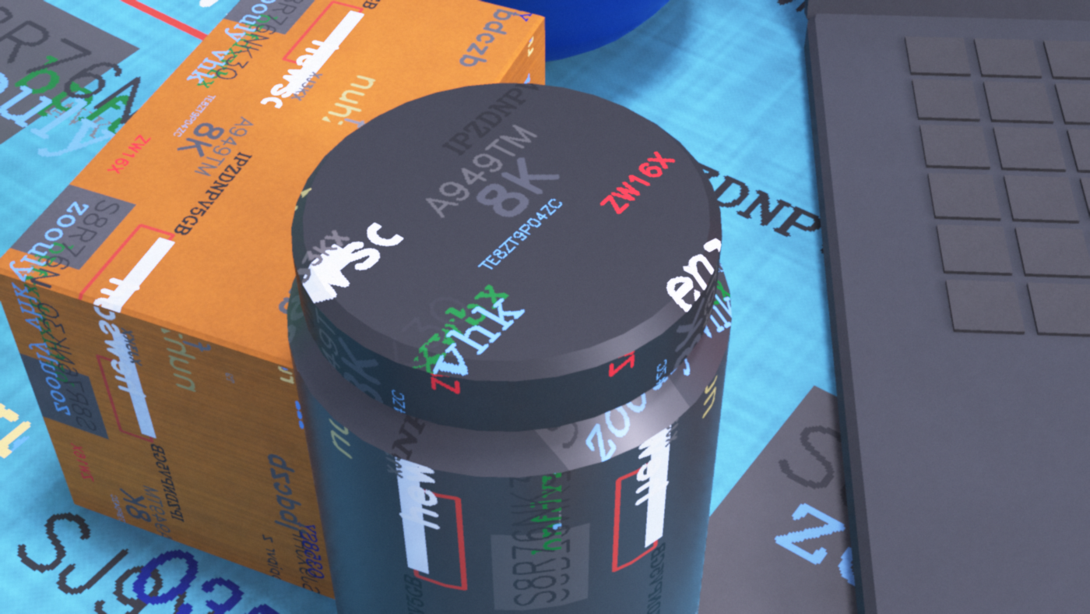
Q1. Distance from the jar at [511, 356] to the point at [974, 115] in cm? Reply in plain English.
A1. I get 23.5 cm.

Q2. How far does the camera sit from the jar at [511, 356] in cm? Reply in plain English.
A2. The jar at [511, 356] sits about 22.1 cm away.

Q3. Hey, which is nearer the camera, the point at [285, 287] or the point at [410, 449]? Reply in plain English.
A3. The point at [410, 449] is closer to the camera.

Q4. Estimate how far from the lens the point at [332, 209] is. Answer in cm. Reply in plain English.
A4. Its depth is about 24.2 cm.

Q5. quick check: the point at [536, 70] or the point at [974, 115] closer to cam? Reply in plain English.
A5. The point at [536, 70] is nearer.

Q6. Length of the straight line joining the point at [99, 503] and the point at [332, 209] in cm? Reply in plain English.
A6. Around 13.1 cm, point to point.

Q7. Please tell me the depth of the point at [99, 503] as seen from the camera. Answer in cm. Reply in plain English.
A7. Maybe 34.2 cm.

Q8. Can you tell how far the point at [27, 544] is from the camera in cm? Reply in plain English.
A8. It's about 34.0 cm away.

